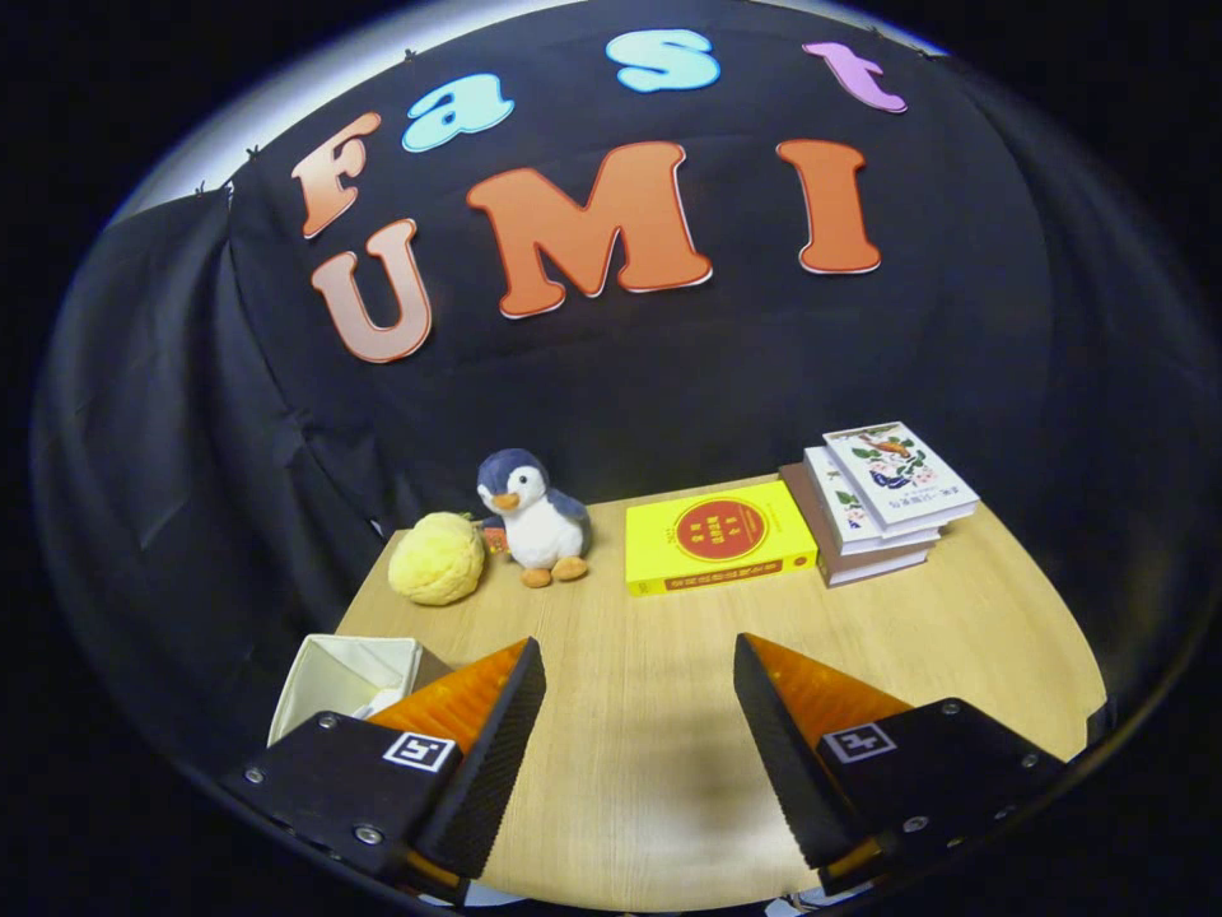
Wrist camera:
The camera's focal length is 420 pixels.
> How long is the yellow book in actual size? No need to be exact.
~26 cm
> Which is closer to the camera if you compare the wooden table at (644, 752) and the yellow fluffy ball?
The wooden table
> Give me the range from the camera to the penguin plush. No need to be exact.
~58 cm
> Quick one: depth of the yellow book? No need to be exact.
~55 cm
